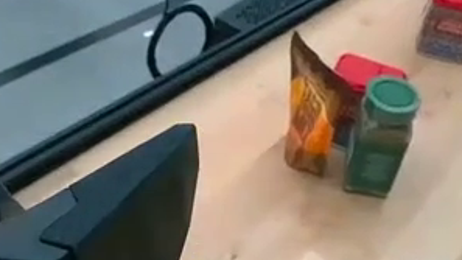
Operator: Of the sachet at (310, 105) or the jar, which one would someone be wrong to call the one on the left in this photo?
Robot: the jar
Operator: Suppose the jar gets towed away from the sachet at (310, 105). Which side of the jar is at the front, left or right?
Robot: right
